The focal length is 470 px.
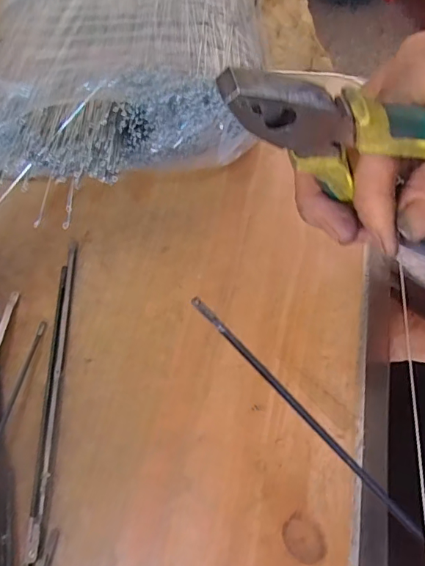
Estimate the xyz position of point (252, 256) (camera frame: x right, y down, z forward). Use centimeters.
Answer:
(2.6, -1.8, 30.6)

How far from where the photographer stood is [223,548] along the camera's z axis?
8.80 inches

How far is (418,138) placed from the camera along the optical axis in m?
0.17

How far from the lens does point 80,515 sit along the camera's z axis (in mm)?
237

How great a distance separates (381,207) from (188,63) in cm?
17.7

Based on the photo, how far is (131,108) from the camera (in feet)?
0.96

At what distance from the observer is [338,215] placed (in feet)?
0.63

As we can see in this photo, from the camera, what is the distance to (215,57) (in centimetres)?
29.5

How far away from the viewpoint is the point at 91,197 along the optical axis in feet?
1.10

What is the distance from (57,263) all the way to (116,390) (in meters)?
0.10

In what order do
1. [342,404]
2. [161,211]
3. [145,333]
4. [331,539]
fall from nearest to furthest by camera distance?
[331,539] < [342,404] < [145,333] < [161,211]

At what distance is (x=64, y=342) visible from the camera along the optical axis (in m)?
0.28

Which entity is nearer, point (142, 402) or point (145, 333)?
point (142, 402)

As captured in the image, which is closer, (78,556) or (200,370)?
(78,556)

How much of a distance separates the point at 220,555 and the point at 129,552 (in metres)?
0.04

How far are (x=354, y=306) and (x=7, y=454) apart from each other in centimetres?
20.8

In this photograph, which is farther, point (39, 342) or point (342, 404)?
point (39, 342)

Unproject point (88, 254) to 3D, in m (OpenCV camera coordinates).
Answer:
(-0.083, -0.019, 0.316)

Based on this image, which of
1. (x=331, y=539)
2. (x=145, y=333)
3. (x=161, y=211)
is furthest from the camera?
(x=161, y=211)

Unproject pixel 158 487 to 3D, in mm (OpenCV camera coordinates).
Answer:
(-26, 100, 238)

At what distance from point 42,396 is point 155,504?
3.45 inches

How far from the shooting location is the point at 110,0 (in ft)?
1.15

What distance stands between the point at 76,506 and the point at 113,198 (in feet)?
0.65
